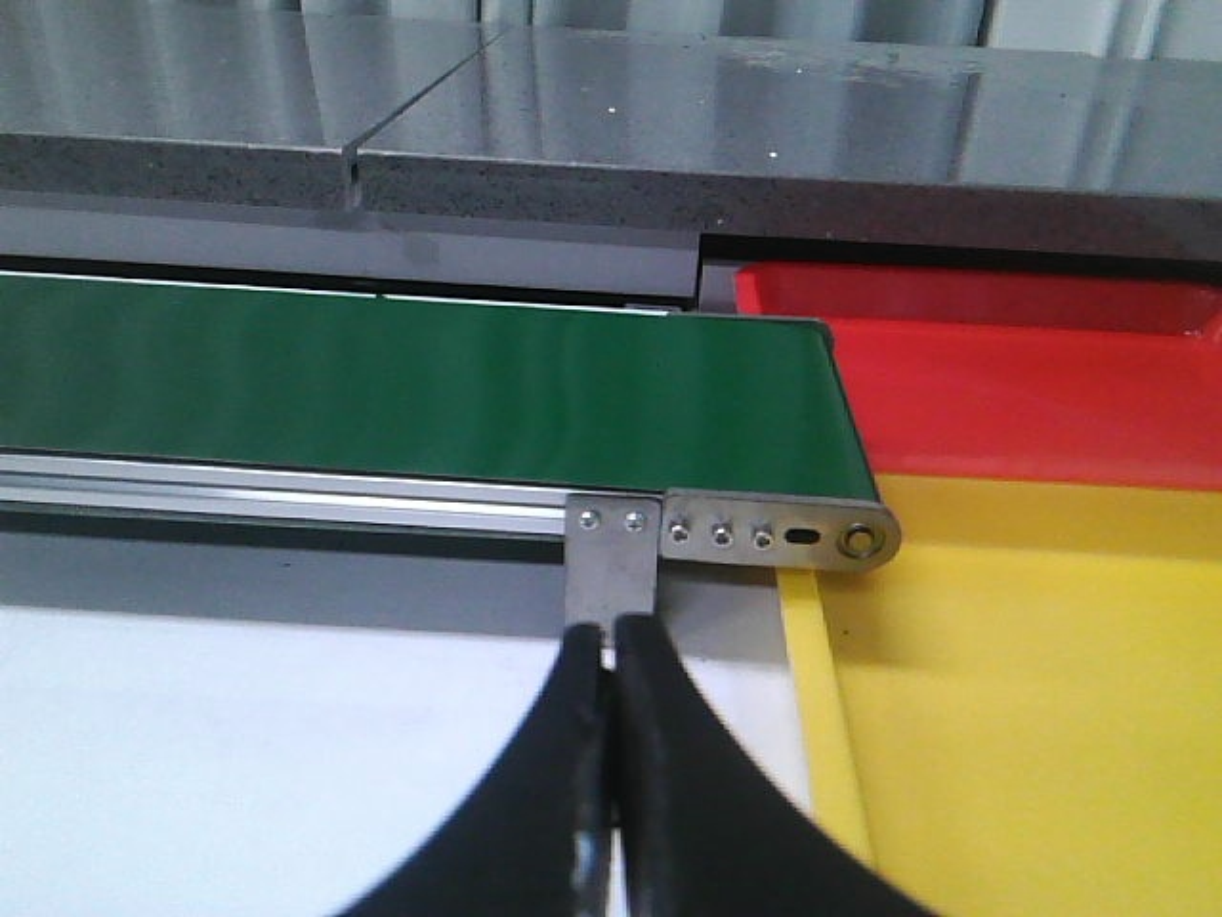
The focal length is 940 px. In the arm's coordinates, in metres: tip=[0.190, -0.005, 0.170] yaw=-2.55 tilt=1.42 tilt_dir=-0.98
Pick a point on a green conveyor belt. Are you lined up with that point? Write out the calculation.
Green conveyor belt: at (142, 371)
Going straight down, the gripper lands: below the image
Error right in the image: about -0.192 m
Error up in the image: about 0.261 m
Image right, in the arm's axes = (cos(yaw), sin(yaw)) = (cos(-2.55), sin(-2.55)) = (-0.830, -0.558)
Image up, in the arm's axes = (-sin(yaw), cos(yaw)) = (0.558, -0.830)
Move = error right * image right + error up * image up = -0.192 * (-0.830, -0.558) + 0.261 * (0.558, -0.830) = (0.305, -0.109) m
New position = tip + move = (0.190, -0.005) + (0.305, -0.109) = (0.495, -0.114) m
Length of the move = sqrt(0.305^2 + (-0.109)^2) = 0.324 m
Lined up (within 0.02 m)? 0.324 >= 0.02, so no
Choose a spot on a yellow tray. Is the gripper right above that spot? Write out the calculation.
Yellow tray: at (1012, 688)
Going straight down, the gripper lands: below the image
Error right in the image: about 0.143 m
Error up in the image: about 0.166 m
Image right, in the arm's axes = (cos(yaw), sin(yaw)) = (cos(-2.55), sin(-2.55)) = (-0.830, -0.558)
Image up, in the arm's axes = (-sin(yaw), cos(yaw)) = (0.558, -0.830)
Move = error right * image right + error up * image up = 0.143 * (-0.830, -0.558) + 0.166 * (0.558, -0.830) = (-0.026, -0.218) m
New position = tip + move = (0.190, -0.005) + (-0.026, -0.218) = (0.164, -0.223) m
Length of the move = sqrt((-0.026)^2 + (-0.218)^2) = 0.220 m
Lined up (within 0.02 m)? 0.220 >= 0.02, so no
